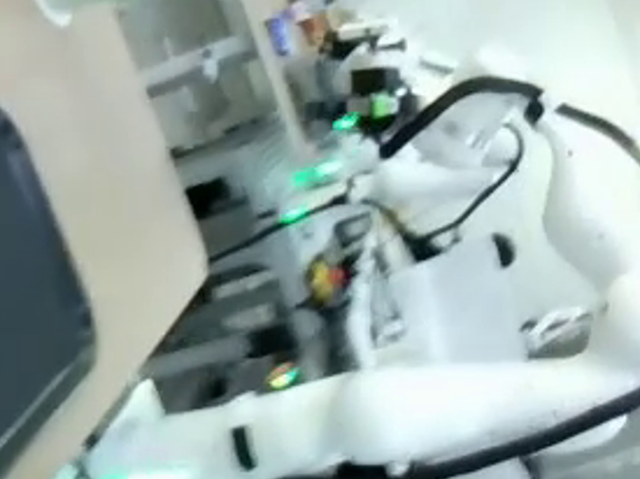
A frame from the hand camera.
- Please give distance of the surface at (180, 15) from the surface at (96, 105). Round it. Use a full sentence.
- Taking depth into account, the surface at (180, 15) and the surface at (96, 105) are 378 cm apart.
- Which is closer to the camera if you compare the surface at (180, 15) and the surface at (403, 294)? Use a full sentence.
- For the surface at (180, 15) versus the surface at (403, 294), closer to the camera is the surface at (403, 294).
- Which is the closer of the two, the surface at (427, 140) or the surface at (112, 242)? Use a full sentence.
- Of the surface at (427, 140) and the surface at (112, 242), the lower depth value goes to the surface at (112, 242).
